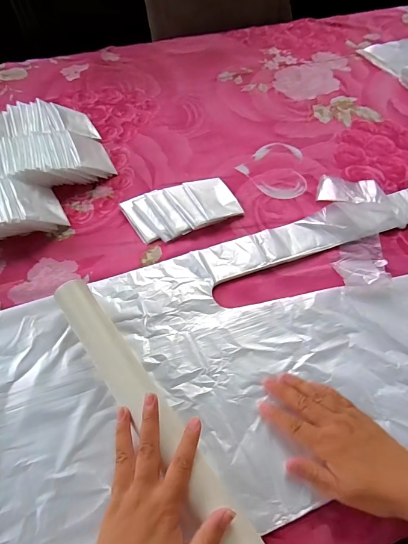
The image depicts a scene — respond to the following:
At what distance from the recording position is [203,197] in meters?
0.503

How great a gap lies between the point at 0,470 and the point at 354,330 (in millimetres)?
399

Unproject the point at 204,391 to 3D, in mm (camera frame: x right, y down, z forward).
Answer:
(0, 129, 369)

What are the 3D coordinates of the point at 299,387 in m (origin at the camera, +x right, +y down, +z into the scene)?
(0.101, 0.121, 0.360)

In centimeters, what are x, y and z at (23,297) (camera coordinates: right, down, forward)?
(-22.5, 3.2, 42.8)

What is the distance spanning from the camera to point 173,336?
1.312 feet

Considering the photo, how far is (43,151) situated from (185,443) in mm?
450

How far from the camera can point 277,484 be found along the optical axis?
0.324 m

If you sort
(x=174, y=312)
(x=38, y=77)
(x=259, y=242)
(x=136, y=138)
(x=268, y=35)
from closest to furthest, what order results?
(x=174, y=312) < (x=259, y=242) < (x=136, y=138) < (x=38, y=77) < (x=268, y=35)

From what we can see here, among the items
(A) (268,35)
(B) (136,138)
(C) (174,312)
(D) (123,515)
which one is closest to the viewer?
(D) (123,515)

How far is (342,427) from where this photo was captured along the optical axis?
1.054ft

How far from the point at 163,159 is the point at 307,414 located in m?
0.435

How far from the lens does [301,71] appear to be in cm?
71.9

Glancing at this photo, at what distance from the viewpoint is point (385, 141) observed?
600 millimetres

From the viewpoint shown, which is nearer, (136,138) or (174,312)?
(174,312)

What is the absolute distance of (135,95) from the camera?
2.172ft

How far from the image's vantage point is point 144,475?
0.284 m

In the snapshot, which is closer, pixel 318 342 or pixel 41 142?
pixel 318 342

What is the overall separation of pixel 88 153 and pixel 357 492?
1.780 feet

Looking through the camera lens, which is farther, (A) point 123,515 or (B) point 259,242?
(B) point 259,242

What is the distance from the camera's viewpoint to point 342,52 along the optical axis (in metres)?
0.749

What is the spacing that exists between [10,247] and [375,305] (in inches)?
19.02

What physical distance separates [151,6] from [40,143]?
586 mm
